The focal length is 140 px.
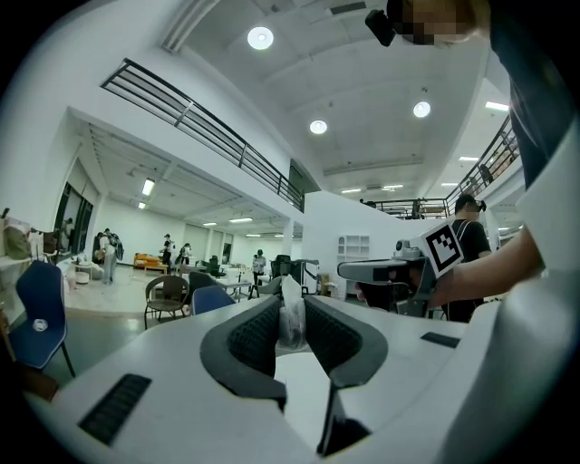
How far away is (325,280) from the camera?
4.115m

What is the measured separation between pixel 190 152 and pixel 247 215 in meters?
3.763

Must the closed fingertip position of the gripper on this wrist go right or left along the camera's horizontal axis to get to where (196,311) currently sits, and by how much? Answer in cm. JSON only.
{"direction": "left", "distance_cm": 68.5}

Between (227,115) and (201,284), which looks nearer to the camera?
(201,284)

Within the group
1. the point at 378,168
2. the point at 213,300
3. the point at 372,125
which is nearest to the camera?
the point at 213,300

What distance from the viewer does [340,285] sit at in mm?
3999

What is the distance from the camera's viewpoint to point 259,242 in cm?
810.9

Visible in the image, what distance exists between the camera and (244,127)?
130.90 inches

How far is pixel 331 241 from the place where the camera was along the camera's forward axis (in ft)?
15.728

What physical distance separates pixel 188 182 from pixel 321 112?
17.727 ft

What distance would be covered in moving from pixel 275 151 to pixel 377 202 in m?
5.203

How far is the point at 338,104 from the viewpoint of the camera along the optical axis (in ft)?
13.093

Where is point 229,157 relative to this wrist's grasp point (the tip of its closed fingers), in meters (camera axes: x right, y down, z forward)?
(-1.528, -1.802, 2.866)

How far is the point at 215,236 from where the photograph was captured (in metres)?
7.027

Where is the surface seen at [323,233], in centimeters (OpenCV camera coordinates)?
(121.8, 20.0, 501.0)

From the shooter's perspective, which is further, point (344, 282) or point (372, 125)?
point (372, 125)

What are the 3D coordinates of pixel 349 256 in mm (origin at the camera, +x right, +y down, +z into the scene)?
(1951, 946, 4340)

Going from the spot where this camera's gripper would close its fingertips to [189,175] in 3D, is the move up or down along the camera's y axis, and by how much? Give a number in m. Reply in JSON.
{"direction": "up", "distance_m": 1.318}

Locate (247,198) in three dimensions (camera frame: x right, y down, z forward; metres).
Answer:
(-1.156, -0.774, 3.482)

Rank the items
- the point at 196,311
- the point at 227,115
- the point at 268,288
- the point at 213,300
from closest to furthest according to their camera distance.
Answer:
the point at 196,311 → the point at 213,300 → the point at 268,288 → the point at 227,115

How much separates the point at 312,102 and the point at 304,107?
344 millimetres

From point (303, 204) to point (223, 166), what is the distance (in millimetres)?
4004

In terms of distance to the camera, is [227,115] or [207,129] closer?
[207,129]

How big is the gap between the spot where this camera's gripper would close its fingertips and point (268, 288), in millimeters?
2319

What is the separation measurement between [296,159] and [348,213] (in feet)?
10.679

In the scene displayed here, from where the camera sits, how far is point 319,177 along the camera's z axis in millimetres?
7594

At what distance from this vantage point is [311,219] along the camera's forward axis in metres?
5.438
